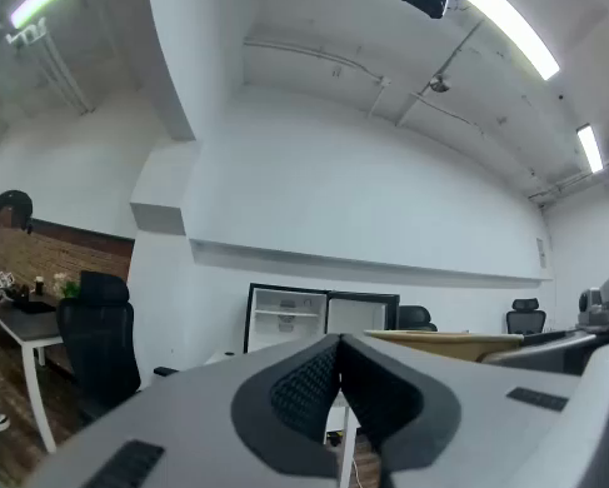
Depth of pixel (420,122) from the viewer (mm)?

1628 mm

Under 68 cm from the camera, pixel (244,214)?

no

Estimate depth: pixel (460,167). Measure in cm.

179.0 cm

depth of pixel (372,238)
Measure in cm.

137.8 cm

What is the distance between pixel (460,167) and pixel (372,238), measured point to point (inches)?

69.1 in

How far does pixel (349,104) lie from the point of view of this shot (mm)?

1658 mm

